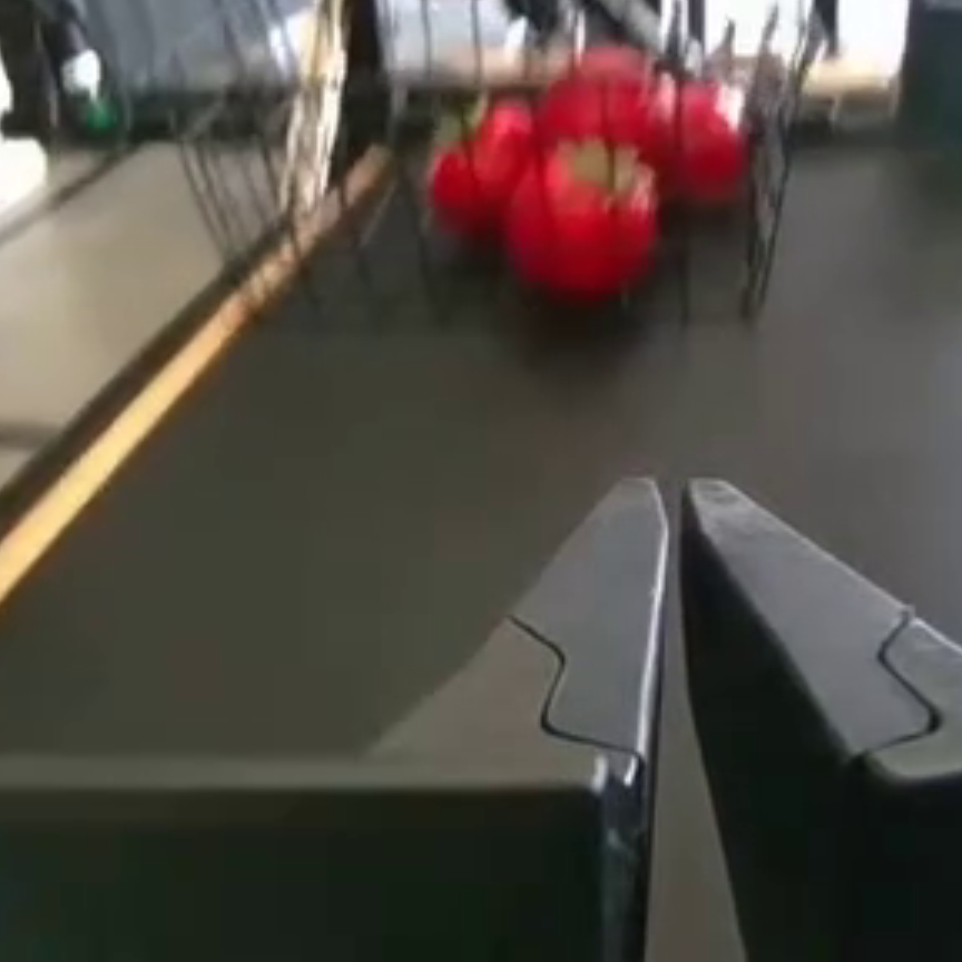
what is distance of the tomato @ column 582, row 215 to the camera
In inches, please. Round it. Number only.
20

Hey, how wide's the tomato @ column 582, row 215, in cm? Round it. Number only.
7

